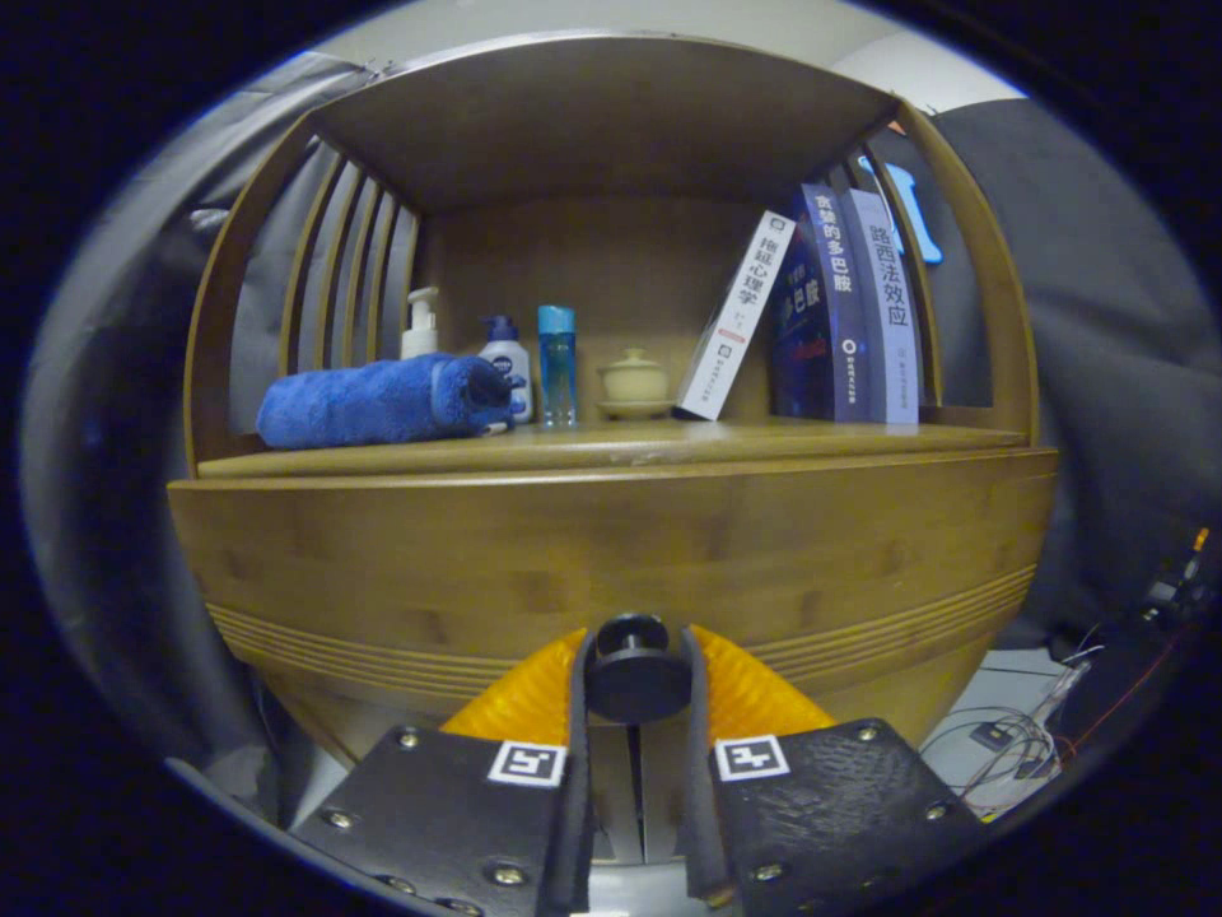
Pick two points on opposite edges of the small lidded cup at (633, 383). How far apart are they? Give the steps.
Real size ≈ 6.7 cm
Endpoints: (601, 383), (668, 383)
Size in pixels = 668 − 601 = 67 px
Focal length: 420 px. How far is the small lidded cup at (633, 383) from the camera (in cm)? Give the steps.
Depth = focal length × real size / size in pixels = 420 × 6.7 / 67 = 42.0 cm
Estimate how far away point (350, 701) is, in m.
0.143
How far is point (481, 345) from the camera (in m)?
0.468
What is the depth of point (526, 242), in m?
0.447
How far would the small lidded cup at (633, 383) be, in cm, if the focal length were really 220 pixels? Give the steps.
Depth = focal length × real size / size in pixels = 220 × 6.7 / 67 = 22.0 cm
